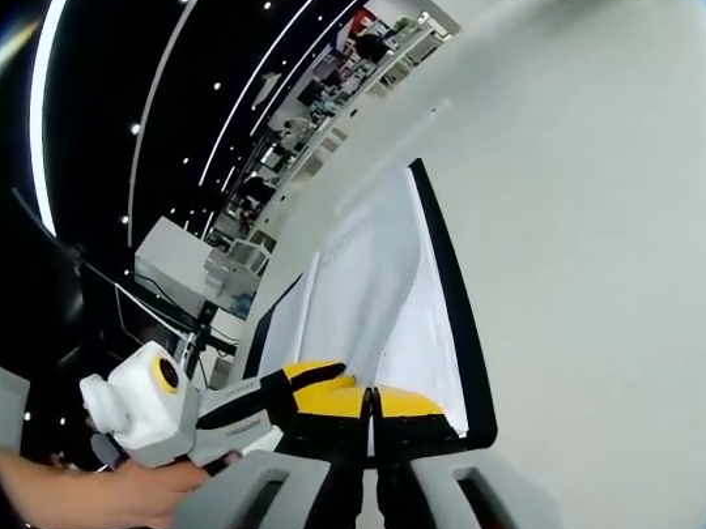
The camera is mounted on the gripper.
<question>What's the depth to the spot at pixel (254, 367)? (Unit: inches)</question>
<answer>18.2 in.</answer>
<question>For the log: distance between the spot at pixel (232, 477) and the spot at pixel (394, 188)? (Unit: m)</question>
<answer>0.325 m.</answer>
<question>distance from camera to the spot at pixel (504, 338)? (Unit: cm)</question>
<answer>12.3 cm.</answer>
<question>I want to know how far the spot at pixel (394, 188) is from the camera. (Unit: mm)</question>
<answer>327 mm.</answer>
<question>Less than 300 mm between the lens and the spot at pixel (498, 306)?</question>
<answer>Yes.</answer>
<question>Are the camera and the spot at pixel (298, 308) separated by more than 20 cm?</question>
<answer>Yes.</answer>
